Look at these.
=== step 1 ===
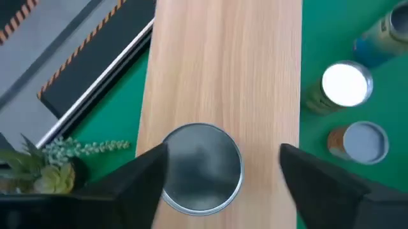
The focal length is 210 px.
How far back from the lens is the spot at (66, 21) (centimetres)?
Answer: 148.0 centimetres.
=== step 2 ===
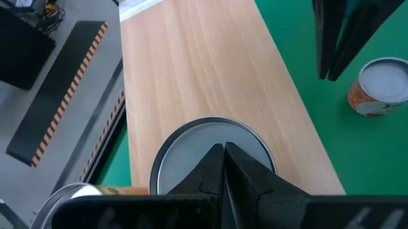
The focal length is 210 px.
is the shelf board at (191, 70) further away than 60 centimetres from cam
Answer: No.
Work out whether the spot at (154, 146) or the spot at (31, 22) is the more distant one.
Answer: The spot at (31, 22).
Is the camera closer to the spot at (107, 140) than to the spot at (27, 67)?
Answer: Yes.
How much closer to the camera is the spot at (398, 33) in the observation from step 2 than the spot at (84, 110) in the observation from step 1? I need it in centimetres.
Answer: 11.9 centimetres.
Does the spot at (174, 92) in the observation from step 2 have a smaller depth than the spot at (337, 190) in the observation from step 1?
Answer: No.
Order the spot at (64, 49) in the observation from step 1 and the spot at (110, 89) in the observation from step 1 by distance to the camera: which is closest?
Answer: The spot at (110, 89) in the observation from step 1.
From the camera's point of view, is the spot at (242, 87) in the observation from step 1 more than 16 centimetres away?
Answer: Yes.
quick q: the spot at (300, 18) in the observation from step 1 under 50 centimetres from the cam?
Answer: Yes.
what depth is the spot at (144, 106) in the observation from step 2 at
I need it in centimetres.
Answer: 25.0 centimetres.
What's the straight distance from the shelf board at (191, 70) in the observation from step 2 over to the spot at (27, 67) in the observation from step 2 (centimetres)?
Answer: 250.9 centimetres.
